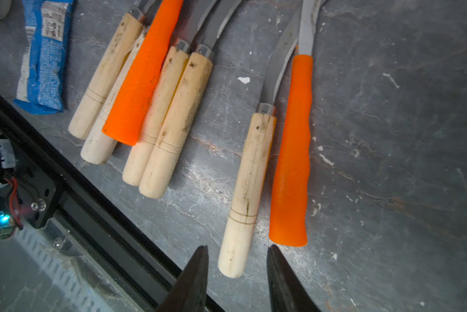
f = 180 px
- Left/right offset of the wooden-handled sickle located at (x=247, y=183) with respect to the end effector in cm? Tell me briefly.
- My estimate is 0.6 centimetres right.
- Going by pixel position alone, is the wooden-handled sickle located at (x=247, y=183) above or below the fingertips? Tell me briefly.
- In the image, the wooden-handled sickle located at (x=247, y=183) is above the fingertips.
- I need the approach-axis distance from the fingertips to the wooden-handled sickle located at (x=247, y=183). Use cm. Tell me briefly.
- Close to 5.6 centimetres.
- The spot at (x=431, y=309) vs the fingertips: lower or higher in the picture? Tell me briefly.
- In the picture, the spot at (x=431, y=309) appears lower than the fingertips.
